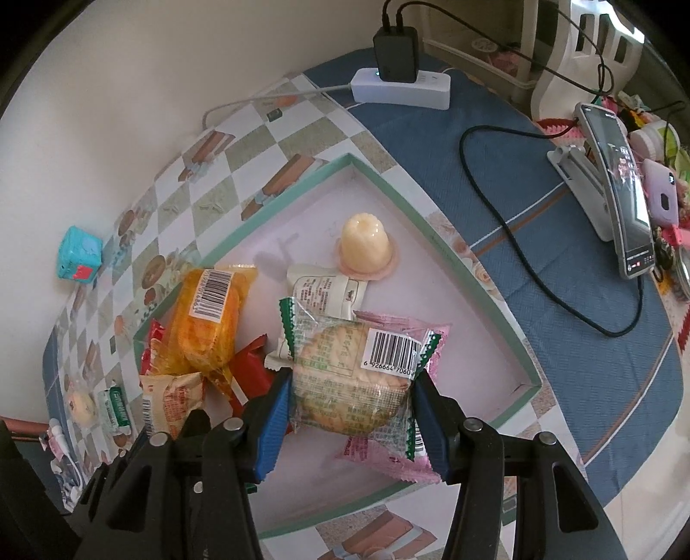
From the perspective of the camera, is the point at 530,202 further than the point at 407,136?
No

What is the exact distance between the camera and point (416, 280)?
19.2 cm

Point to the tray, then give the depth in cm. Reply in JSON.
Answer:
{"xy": [457, 263], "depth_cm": 16.5}

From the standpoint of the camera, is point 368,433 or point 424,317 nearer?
point 368,433

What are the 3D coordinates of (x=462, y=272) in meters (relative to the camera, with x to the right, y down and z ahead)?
(0.076, -0.021, 0.168)

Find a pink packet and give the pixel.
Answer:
(388, 457)

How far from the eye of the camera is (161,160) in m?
0.315

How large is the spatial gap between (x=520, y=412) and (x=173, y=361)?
10.23 inches

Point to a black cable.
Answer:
(513, 239)

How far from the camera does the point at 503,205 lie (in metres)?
0.191

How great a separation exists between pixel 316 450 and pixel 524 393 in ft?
0.507

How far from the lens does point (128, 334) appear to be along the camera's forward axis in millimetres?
260

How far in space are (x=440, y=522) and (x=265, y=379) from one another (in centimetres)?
17.7

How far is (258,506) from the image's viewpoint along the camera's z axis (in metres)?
0.177

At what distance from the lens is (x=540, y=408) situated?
0.495ft

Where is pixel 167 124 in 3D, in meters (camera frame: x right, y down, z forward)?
(-0.286, -0.282, 0.271)

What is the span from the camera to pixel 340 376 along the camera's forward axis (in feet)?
0.350

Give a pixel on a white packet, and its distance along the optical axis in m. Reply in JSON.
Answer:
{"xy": [324, 293], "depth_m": 0.187}

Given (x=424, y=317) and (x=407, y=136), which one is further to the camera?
(x=407, y=136)

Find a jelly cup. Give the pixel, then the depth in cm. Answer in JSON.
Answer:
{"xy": [367, 246], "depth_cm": 17.4}

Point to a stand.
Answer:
(584, 188)

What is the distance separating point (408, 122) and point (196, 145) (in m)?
0.309

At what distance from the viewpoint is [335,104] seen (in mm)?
261
